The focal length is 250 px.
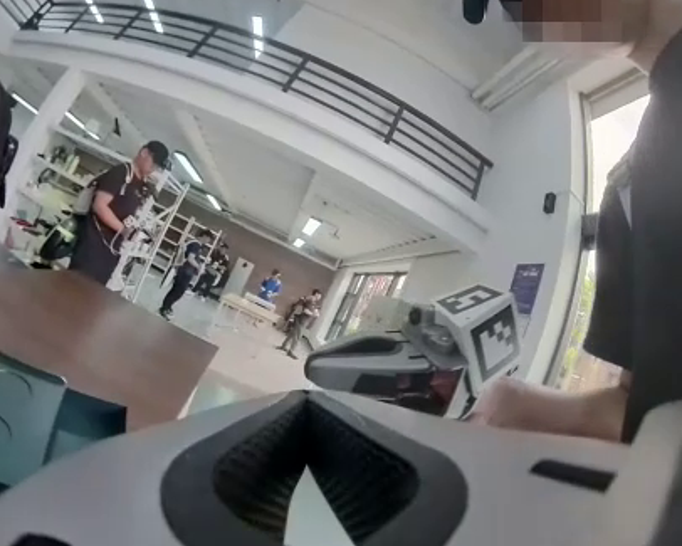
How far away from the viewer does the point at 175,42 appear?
2027mm

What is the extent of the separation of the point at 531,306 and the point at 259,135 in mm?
2818

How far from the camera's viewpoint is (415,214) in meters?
2.533

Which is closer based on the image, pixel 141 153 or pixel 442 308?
pixel 442 308

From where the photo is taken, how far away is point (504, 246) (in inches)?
93.75

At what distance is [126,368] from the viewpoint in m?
0.519

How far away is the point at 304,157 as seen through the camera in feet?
7.502

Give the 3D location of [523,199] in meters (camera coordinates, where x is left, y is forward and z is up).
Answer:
(-1.908, 2.354, 0.736)

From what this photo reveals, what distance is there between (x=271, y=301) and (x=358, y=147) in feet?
11.744

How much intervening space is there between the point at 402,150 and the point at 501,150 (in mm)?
1448

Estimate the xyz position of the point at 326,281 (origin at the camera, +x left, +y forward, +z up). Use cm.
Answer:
(29.6, 535.0, -18.0)

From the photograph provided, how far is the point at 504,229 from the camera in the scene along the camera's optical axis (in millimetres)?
2469

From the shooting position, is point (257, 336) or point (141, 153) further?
point (257, 336)

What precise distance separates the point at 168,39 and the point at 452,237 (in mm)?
4227

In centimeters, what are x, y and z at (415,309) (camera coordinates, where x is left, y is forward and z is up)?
(-7.8, 26.5, -3.9)

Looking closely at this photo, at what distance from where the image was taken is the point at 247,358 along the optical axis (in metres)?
3.863

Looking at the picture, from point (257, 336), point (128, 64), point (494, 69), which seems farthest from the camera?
point (257, 336)

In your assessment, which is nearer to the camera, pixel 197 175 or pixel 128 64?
pixel 128 64

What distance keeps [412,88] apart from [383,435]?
384.1 cm

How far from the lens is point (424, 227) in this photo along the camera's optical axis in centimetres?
276.5

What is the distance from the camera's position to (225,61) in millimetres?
2187

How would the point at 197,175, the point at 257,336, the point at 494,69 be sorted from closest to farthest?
the point at 494,69 → the point at 197,175 → the point at 257,336

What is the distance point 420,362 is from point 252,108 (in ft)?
8.690
